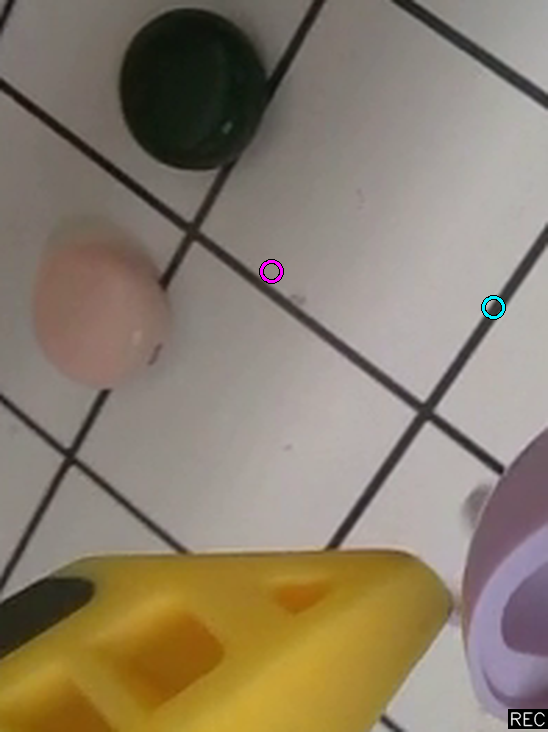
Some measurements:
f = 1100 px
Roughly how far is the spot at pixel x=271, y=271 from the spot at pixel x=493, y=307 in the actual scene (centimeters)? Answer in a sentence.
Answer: The distance separating the spot at pixel x=271, y=271 and the spot at pixel x=493, y=307 is roughly 7.6 centimeters.
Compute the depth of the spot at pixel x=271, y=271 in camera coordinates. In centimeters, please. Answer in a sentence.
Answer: The distance between the lens and the spot at pixel x=271, y=271 is 36.8 centimeters.
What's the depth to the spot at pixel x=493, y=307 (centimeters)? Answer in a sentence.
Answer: The distance from the camera to the spot at pixel x=493, y=307 is 33.6 centimeters.
